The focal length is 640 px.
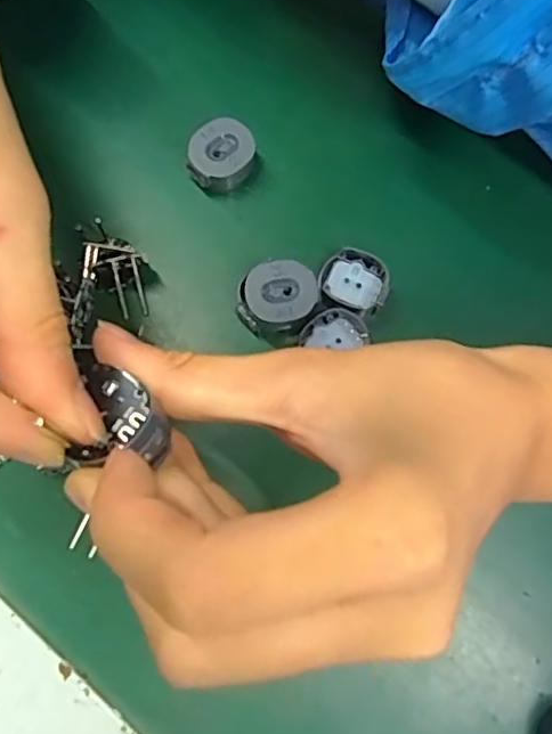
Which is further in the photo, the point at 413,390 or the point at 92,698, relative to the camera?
the point at 92,698

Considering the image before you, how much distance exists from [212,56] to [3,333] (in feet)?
0.699

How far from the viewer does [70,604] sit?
0.238 meters

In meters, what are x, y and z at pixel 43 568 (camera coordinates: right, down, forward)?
(-0.088, 0.076, 0.240)

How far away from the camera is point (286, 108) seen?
0.292 meters

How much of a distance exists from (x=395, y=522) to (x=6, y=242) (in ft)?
0.318

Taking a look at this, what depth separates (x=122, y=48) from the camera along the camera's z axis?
289 millimetres

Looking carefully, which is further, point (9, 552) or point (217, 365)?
point (9, 552)

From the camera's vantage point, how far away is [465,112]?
0.242 m

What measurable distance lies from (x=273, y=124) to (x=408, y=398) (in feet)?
0.618

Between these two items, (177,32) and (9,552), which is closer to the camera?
(9,552)

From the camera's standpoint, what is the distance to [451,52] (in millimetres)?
208

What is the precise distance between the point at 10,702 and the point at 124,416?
0.152m

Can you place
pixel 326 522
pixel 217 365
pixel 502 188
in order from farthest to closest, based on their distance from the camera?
pixel 502 188 → pixel 217 365 → pixel 326 522

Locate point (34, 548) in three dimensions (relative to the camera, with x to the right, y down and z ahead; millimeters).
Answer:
(-92, 69, 242)

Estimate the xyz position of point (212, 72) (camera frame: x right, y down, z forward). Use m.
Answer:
(-0.029, -0.135, 0.293)

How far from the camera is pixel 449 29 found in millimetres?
203

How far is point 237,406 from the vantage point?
15.2 centimetres

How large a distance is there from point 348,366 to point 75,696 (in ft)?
0.557

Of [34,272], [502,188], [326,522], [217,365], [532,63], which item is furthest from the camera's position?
[502,188]

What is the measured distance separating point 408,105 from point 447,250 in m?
0.070

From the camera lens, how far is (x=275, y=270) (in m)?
0.250

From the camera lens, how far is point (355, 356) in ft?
0.514
